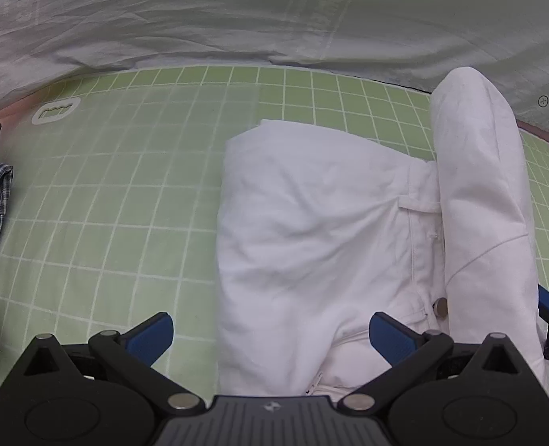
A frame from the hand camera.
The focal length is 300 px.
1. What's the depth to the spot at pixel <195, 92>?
About 33.8 centimetres.
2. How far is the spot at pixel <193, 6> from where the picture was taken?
About 33.9 centimetres.
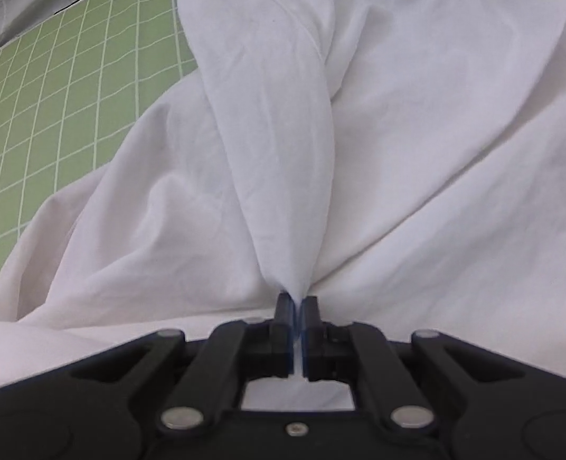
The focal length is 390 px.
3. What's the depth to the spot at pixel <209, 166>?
About 17.9 centimetres.
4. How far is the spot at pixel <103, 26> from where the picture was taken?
About 34.6 centimetres.
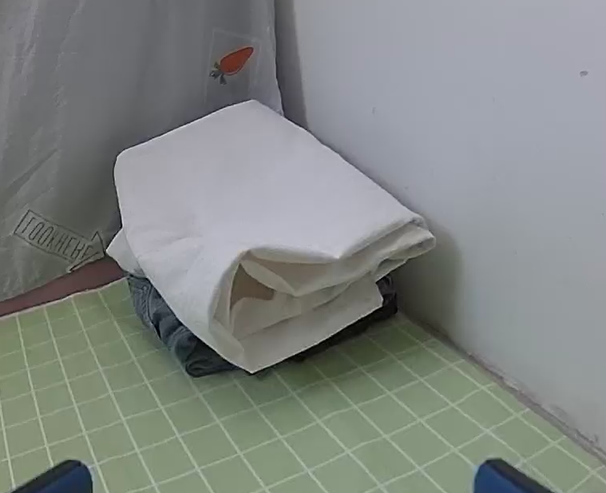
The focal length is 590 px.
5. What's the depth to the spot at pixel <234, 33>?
About 75.4 centimetres.
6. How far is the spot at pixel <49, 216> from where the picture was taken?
About 68.4 centimetres.
